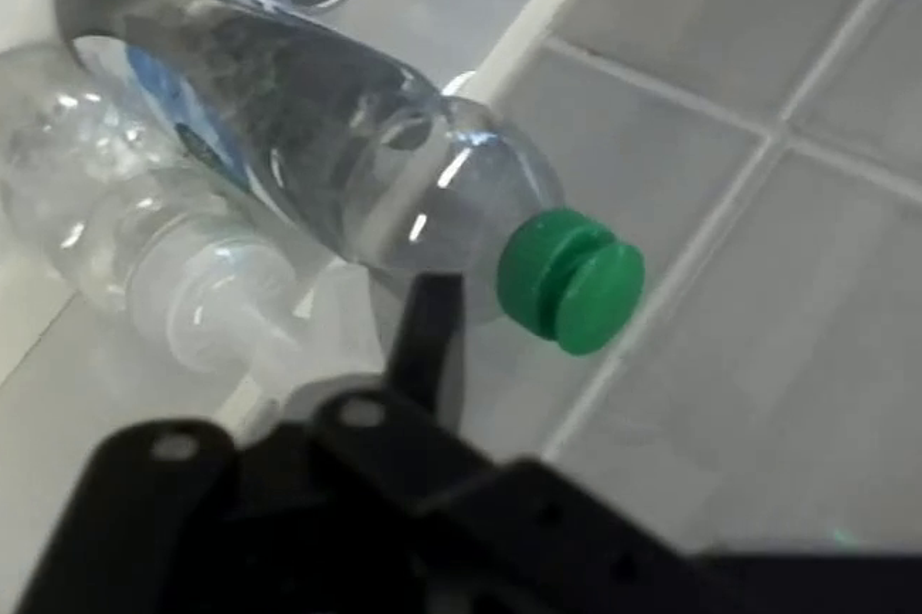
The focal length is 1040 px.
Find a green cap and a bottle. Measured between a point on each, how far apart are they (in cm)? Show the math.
Green cap: pixel (569, 270), depth: about 23.0 cm
Bottle: pixel (392, 166), depth: about 24.4 cm
Offset across the image: about 4.8 cm
Depth offset = 24.4 - 23.0 = 1.4 cm
Distance = sqrt(offset across the image^2 + depth offset^2) = sqrt(4.8^2 + 1.4^2) = 5.0 cm
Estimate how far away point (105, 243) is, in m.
0.297
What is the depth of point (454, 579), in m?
0.093
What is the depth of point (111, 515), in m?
0.097
